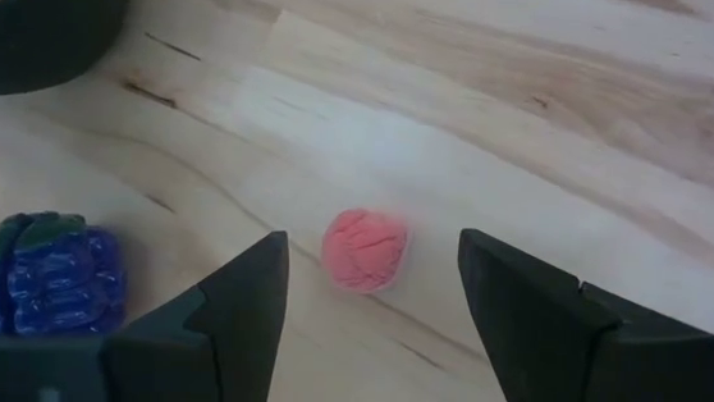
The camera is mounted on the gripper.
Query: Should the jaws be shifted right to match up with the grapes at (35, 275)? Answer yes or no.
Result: no
